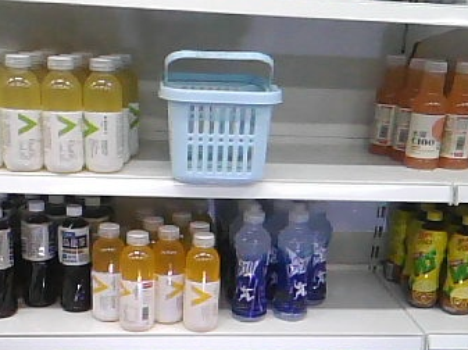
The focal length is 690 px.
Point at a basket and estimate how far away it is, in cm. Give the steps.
Pixel: (220, 111)
Edge pixels: (168, 116), (270, 116)
Size in the image = 270 - 168 = 102 px
Real size ≈ 16.3 cm
Depth = focal length · real size / size in the image = 690 · 16.3 / 102 = 110.3 cm
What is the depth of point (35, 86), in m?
1.126
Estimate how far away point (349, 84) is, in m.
1.513
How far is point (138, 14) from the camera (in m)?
1.421
